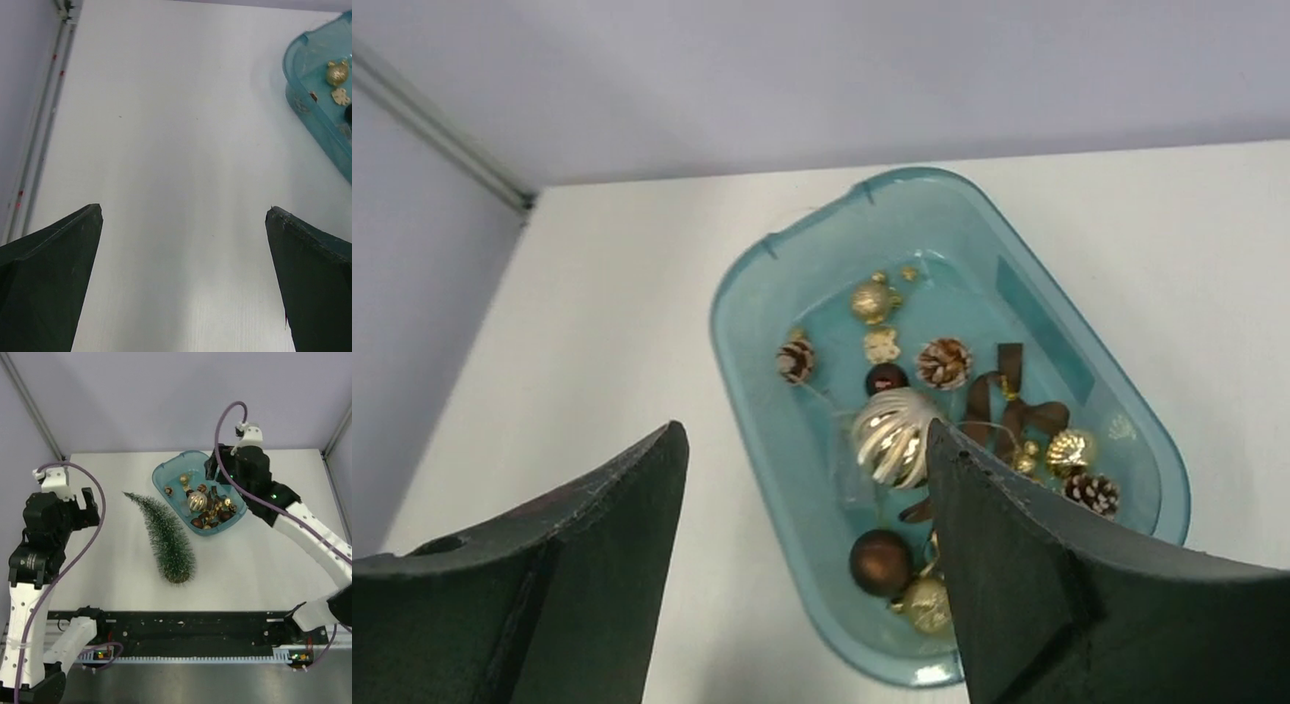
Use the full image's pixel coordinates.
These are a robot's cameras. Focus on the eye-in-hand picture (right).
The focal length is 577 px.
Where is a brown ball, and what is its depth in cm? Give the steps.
Location: (880, 560)
Opposite edges: (858, 539), (908, 589)
Size in pixels = sqrt((908 - 858)^2 + (589 - 539)^2) = 71 px
Physical size ≈ 4.8 cm
Depth = focal length * physical size / size in pixels = 577 * 4.8 / 71 = 39.0 cm
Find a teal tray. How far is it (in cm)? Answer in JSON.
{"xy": [740, 307], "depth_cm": 50.5}
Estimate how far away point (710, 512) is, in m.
0.507
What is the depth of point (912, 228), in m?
0.514
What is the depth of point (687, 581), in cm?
48.8
